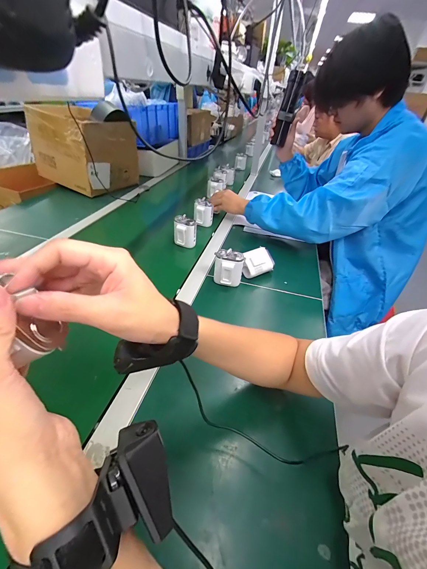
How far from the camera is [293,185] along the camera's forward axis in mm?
1084

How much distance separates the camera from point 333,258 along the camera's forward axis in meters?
0.875

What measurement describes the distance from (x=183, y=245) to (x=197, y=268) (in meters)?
0.130

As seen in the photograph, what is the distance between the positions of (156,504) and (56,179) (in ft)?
4.181

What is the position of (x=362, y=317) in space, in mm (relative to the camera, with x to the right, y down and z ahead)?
(526, 115, 912)

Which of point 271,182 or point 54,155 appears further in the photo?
point 271,182

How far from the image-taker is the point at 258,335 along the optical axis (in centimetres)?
34.6

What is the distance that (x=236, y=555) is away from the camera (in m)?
0.282

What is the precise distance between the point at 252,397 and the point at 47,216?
102.0 cm

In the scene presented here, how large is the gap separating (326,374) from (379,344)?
7.4 centimetres

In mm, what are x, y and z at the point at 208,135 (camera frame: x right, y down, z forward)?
(-34, -1087, 1886)

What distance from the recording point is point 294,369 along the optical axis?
37.1cm

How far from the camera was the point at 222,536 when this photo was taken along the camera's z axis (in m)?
0.292

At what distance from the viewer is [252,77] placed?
0.809 metres

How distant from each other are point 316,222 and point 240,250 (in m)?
0.247

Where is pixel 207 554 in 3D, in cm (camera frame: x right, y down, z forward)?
(-0.6, 28.8, 27.6)

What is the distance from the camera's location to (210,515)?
30.4 cm

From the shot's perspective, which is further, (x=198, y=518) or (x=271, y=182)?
(x=271, y=182)

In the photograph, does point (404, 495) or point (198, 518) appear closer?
point (404, 495)

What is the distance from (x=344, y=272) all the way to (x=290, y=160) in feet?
1.668

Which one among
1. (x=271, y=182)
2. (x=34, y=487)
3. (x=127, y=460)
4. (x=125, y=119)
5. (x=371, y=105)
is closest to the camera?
(x=34, y=487)

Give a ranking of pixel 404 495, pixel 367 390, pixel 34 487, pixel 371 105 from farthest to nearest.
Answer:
1. pixel 371 105
2. pixel 367 390
3. pixel 404 495
4. pixel 34 487

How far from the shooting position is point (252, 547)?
29.0cm
